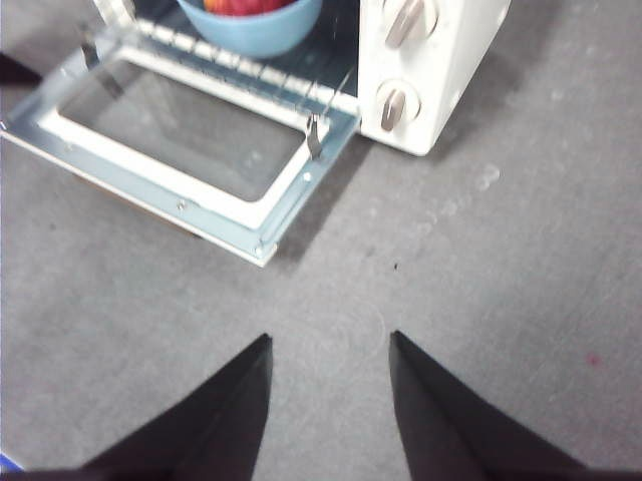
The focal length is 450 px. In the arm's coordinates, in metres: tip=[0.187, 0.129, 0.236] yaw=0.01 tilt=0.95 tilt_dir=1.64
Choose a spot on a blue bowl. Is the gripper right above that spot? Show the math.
Blue bowl: pixel (268, 34)
Going straight down, the gripper lands at: (356, 460)
Error right in the picture ≈ -0.053 m
Error up in the picture ≈ 0.272 m
Picture right, in the arm's axes = (cos(yaw), sin(yaw)) = (cos(0.01), sin(0.01)) = (1.000, 0.010)
Picture up, in the arm's axes = (-sin(yaw), cos(yaw)) = (-0.010, 1.000)
Move = error right × picture right + error up × picture up = -0.053 × (1.000, 0.010) + 0.272 × (-0.010, 1.000) = (-0.056, 0.271) m
New position = tip + move = (0.187, 0.129) + (-0.056, 0.271) = (0.131, 0.400) m
Length of the move = √((-0.056)² + 0.271²) = 0.277 m
Lined up (within 0.02 m)? 0.277 ≥ 0.02, so no
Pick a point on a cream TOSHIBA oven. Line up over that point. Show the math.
Cream TOSHIBA oven: pixel (213, 137)
Going straight down, the gripper lands at: (356, 460)
Error right in the picture ≈ -0.132 m
Error up in the picture ≈ 0.288 m
Picture right, in the arm's axes = (cos(yaw), sin(yaw)) = (cos(0.01), sin(0.01)) = (1.000, 0.010)
Picture up, in the arm's axes = (-sin(yaw), cos(yaw)) = (-0.010, 1.000)
Move = error right × picture right + error up × picture up = -0.132 × (1.000, 0.010) + 0.288 × (-0.010, 1.000) = (-0.135, 0.287) m
New position = tip + move = (0.187, 0.129) + (-0.135, 0.287) = (0.052, 0.416) m
Length of the move = √((-0.135)² + 0.287²) = 0.317 m
Already lined up (within 0.02 m)? 0.317 ≥ 0.02, so no
